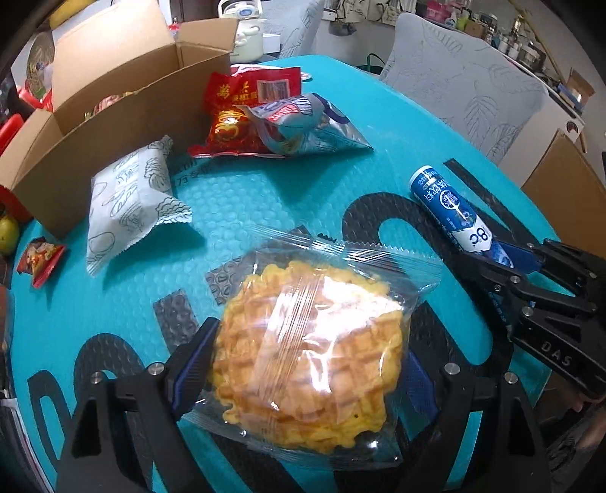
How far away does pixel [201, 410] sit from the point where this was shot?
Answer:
87 mm.
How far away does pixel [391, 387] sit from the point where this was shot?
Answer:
77 mm.
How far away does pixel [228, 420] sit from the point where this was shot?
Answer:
76 mm.
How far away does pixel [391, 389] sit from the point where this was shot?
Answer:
77 mm.
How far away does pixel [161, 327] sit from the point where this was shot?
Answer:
110 mm.
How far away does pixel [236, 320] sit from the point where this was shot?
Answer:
95 mm.
